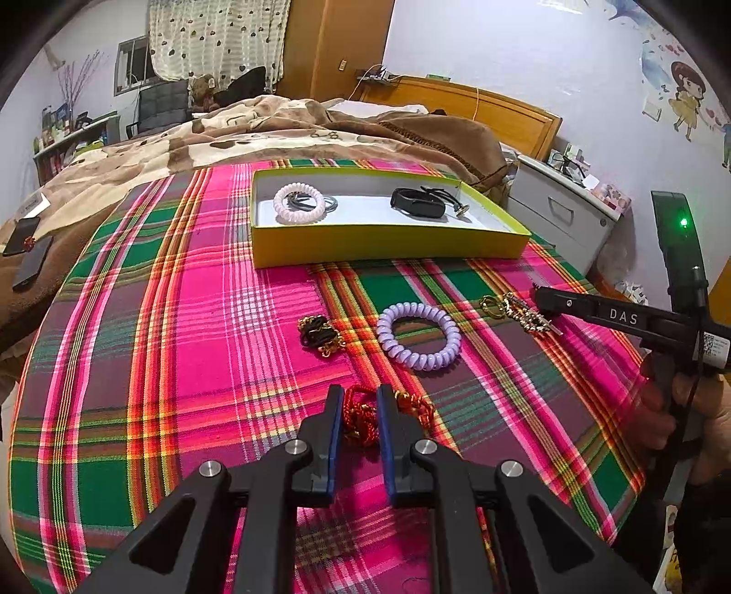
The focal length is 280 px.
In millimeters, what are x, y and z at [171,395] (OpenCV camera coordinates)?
(-99, 39, 117)

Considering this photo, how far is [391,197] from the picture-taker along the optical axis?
0.330m

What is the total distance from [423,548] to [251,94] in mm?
2723

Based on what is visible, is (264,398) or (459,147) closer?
(264,398)

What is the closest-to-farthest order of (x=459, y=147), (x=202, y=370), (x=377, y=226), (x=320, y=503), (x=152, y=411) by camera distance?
1. (x=320, y=503)
2. (x=152, y=411)
3. (x=202, y=370)
4. (x=377, y=226)
5. (x=459, y=147)

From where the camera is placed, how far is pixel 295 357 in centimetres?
14.9

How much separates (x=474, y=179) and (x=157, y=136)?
1.305 m

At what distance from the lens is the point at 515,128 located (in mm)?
969

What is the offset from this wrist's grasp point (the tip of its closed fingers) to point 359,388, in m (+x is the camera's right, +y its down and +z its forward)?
(-0.001, 0.000, 0.007)

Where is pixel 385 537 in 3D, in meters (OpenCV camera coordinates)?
(0.010, 0.090, 0.090)

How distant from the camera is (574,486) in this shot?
0.351 ft

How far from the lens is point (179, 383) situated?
0.404ft

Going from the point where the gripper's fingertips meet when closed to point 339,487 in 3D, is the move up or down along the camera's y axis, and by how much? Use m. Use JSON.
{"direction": "down", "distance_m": 0.037}

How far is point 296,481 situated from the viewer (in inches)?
2.52

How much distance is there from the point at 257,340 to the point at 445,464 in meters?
0.123

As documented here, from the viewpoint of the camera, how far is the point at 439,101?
124.0cm

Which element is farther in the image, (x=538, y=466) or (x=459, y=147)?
(x=459, y=147)

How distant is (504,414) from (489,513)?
0.097 meters

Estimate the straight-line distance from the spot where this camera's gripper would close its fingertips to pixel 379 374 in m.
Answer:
0.023

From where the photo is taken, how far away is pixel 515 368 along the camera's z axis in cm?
16.8

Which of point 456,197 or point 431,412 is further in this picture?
point 456,197

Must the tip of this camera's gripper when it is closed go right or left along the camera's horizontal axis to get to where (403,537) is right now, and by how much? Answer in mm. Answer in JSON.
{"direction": "right", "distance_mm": 17}

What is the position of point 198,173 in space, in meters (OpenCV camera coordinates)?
(-0.259, -0.229, 0.343)

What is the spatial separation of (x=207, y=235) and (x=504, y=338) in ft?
0.866

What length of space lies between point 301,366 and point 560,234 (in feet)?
3.174

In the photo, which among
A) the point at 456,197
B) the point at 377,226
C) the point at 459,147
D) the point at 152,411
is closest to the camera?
the point at 152,411

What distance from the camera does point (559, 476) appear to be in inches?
4.43
